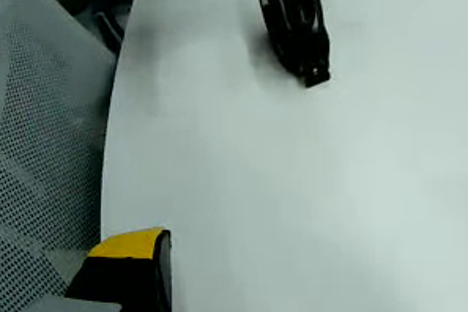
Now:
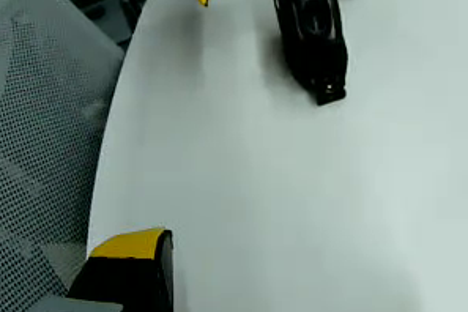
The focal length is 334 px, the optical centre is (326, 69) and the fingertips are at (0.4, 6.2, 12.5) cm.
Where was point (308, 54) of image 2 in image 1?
[294, 43]
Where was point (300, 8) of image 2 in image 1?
[286, 2]
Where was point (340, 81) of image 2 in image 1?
[325, 64]
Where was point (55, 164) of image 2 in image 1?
[60, 167]
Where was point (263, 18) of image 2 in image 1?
[248, 16]
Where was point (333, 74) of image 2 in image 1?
[318, 59]
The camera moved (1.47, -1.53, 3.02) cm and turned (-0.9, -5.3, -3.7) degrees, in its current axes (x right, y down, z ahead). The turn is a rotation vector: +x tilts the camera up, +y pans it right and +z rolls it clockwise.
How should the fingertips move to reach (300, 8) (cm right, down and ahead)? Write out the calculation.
In image 1: (286, 2)
Lens distortion: small
With the camera's turn undone = (286, 2) rotated by (0.9, 5.3, 3.7) degrees = (322, -4)
Shift in x = 322 - 300 = 22 px
Pixels from centre = 322 - 326 = -4 px
Depth = (focal length * move right - pixels from centre * move ahead) / shift = (334 * 1.47 - (-4) * 3.02) / 22 = (490.98 - (-12.08)) / 22 = 503.06 / 22 = 22.9 cm
Right of the camera = (x - centre x) * depth / focal length = (300 - 326) * 22.9 / 334 = -1.8 cm
Down from the camera = (y - centre y) * depth / focal length = (8 - 69) * 22.9 / 334 = -4.2 cm
Offset = (right, down, depth) - fingertips = (-1.8, -4.2, 22.9) - (0.4, 6.2, 12.5) = (-2.2, -10.4, 10.4) cm
If I closed now, would that point be between the fingertips? no
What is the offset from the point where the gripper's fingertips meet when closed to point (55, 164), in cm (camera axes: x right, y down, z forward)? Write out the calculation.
In image 1: (60, 167)
Lens distortion: too large to triangulate
Depth: about 20.6 cm
Right of the camera: about -23.0 cm
Down from the camera: about 8.1 cm
Offset = (right, down, depth) - fingertips = (-23.0, 8.1, 20.6) - (0.4, 6.2, 12.5) = (-23.4, 1.9, 8.1) cm
If I closed now, would that point be between the fingertips? no
